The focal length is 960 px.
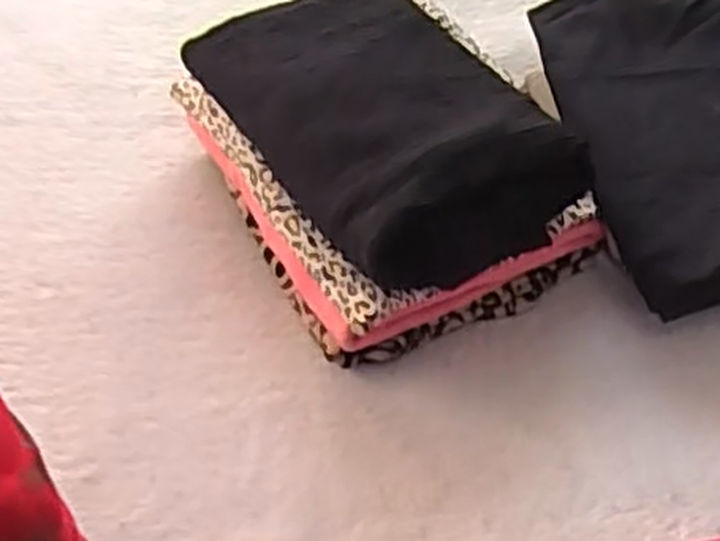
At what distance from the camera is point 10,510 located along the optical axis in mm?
422

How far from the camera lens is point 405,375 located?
24.42 inches

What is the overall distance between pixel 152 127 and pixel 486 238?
0.980 feet

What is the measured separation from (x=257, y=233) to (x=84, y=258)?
118 mm

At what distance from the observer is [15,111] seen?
2.453 feet

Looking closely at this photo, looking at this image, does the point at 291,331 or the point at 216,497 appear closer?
the point at 216,497

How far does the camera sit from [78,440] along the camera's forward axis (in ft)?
1.950

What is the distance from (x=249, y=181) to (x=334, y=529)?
22.5 cm

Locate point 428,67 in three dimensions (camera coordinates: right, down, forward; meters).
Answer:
(0.045, -0.134, 0.626)

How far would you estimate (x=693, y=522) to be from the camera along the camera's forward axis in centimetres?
55.6

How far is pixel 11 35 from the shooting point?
0.788m

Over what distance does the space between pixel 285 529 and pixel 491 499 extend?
0.397 feet

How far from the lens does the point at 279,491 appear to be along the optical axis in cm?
57.8

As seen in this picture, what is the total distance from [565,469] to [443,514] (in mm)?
79

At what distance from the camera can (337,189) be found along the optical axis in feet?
1.831

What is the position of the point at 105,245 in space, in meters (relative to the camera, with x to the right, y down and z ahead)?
(-0.175, -0.018, 0.681)

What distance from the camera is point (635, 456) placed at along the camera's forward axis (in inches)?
22.83

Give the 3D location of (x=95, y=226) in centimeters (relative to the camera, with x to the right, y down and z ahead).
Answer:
(-18.4, -3.1, 68.9)

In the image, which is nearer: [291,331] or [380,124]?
[380,124]

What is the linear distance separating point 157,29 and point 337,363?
351 mm
